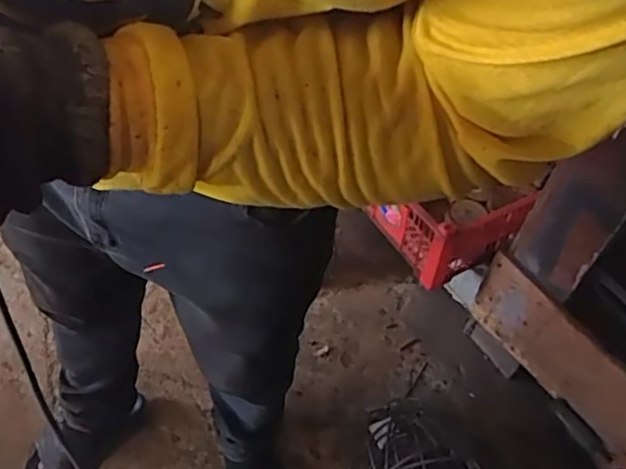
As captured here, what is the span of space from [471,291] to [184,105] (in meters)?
1.032

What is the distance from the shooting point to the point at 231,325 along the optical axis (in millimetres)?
571

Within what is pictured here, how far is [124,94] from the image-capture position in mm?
248

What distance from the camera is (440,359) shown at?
3.936ft

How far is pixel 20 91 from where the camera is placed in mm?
214

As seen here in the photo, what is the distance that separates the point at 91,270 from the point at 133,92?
41.6 centimetres

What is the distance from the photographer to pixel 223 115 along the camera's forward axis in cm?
26.4

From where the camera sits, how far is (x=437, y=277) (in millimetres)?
1083

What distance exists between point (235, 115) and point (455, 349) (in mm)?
1055

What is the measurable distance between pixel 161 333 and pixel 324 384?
13.61 inches

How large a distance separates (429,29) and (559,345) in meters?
0.825

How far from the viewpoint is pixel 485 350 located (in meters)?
1.208

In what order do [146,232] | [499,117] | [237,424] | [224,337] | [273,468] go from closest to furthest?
[499,117]
[146,232]
[224,337]
[237,424]
[273,468]

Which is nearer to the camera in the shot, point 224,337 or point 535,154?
point 535,154

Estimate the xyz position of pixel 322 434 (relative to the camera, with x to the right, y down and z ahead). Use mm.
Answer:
(17, 373, 1111)

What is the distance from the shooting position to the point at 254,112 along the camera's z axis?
264 millimetres

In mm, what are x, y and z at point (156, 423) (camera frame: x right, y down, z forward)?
(-293, 354, 1092)

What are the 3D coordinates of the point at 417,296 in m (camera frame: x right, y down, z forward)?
(0.214, 0.131, 1.283)

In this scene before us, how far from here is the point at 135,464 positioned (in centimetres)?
102.8

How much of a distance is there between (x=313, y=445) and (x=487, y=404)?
333 mm

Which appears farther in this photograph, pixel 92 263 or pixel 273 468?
pixel 273 468

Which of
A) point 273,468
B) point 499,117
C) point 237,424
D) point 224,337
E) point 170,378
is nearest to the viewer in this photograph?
point 499,117

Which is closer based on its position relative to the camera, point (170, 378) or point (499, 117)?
point (499, 117)
